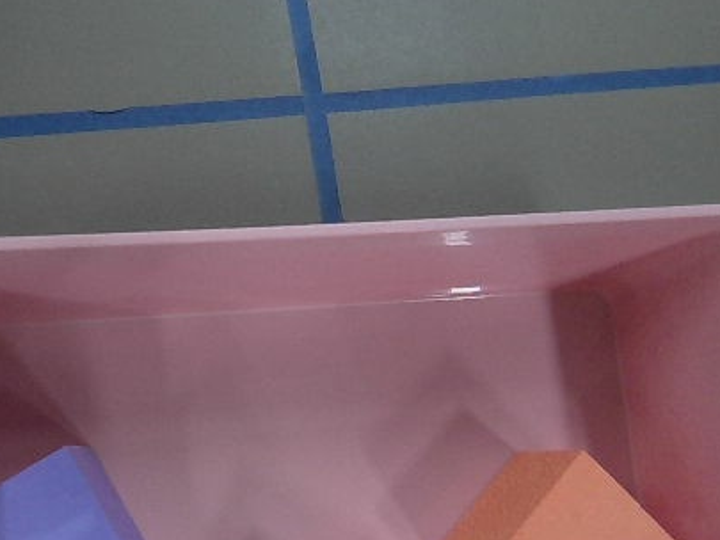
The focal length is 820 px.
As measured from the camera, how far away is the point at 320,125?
0.397 meters

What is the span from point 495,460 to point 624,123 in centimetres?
18.5

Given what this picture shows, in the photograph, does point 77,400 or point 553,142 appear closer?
point 77,400

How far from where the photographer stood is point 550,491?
316 millimetres

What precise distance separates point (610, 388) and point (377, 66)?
0.626 ft

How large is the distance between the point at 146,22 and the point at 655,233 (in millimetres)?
245

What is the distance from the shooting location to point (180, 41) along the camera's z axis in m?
0.390

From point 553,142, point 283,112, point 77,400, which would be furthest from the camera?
point 553,142

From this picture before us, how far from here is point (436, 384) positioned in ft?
1.244

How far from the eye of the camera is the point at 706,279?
0.346m

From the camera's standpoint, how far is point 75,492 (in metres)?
0.279

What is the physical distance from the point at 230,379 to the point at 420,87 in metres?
0.171

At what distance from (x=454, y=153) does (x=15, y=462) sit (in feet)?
0.806

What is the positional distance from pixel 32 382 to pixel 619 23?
1.113ft

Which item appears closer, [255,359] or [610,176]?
[255,359]

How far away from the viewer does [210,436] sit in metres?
0.353

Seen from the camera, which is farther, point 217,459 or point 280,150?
point 280,150

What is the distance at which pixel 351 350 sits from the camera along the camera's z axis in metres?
0.374

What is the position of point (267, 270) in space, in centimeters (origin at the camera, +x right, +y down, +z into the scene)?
(-3.5, 0.0, 31.1)

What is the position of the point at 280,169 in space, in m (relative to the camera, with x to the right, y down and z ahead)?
(-0.038, -0.047, 0.388)

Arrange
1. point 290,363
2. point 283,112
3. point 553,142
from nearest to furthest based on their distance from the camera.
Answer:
point 290,363 → point 283,112 → point 553,142

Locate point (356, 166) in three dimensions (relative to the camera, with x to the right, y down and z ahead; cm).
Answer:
(-0.2, -4.9, 39.6)

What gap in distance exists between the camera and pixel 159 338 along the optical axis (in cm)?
35.7
